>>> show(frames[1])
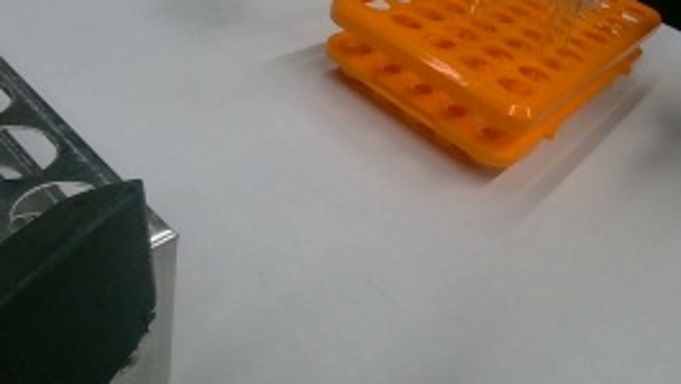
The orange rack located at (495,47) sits 28.5 cm from the camera.
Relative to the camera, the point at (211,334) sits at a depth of 18.8 cm.
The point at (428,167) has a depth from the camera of 27.8 cm.
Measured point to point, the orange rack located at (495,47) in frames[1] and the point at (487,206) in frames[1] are 8.6 cm apart.
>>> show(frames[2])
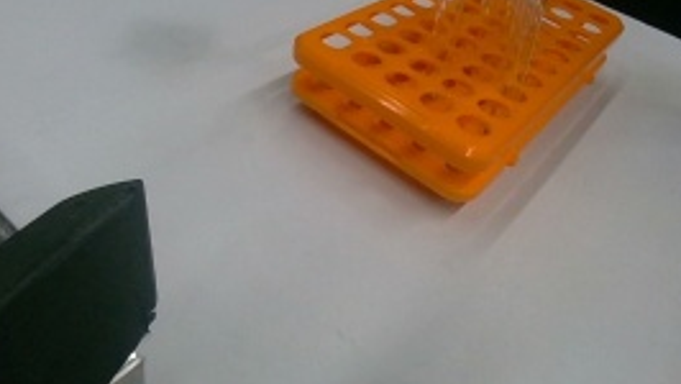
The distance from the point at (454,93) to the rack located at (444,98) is 1.9 cm.
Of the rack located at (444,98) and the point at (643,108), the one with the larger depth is the point at (643,108).
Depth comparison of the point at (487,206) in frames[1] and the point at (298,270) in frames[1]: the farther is the point at (487,206) in frames[1].
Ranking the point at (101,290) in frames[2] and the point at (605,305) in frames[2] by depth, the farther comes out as the point at (605,305) in frames[2].
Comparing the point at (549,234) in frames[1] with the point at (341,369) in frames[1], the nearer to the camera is the point at (341,369) in frames[1].
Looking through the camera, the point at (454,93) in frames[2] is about 29.7 cm away.
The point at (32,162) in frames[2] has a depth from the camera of 26.6 cm.
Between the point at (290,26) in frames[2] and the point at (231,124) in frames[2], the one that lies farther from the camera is the point at (290,26) in frames[2].
